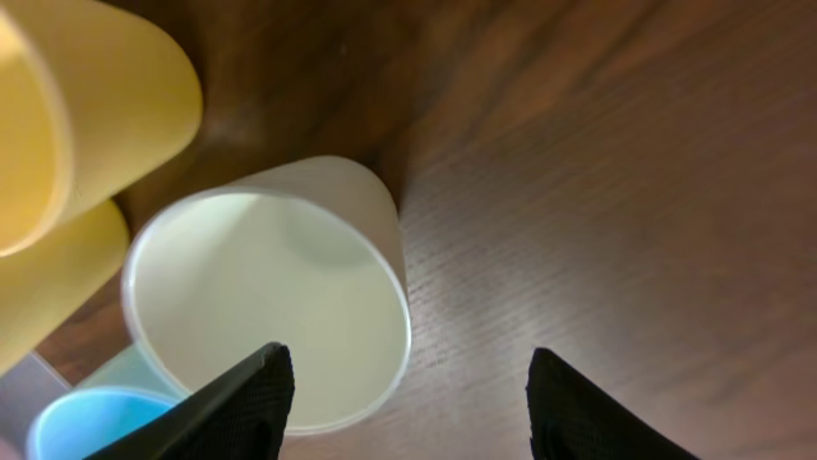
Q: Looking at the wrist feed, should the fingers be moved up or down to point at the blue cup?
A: Down
